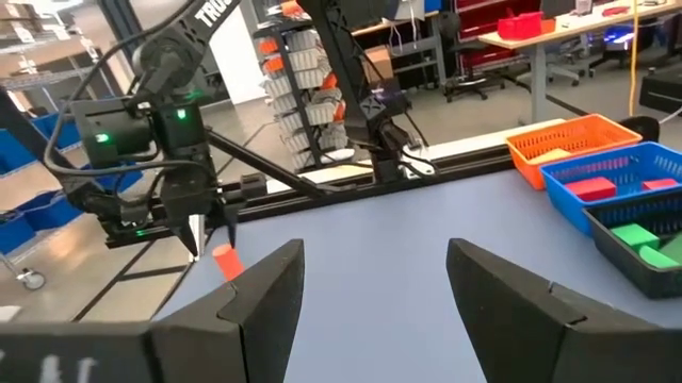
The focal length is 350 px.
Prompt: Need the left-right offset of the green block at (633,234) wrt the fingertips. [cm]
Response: 29.6 cm right

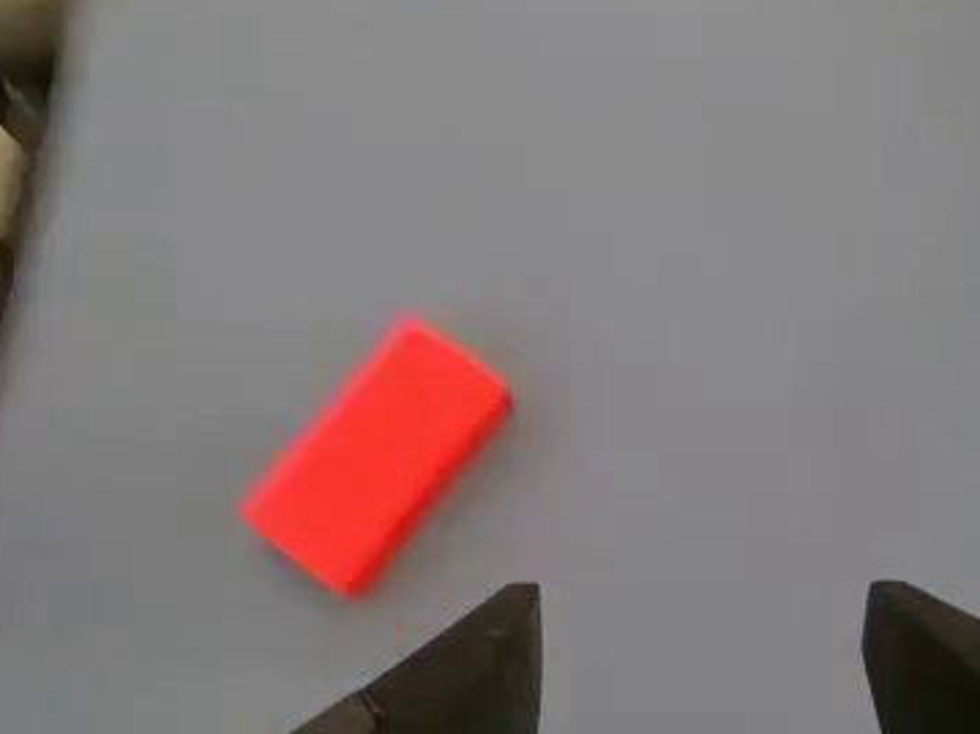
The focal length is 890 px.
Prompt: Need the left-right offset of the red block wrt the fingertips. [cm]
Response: 7.4 cm left

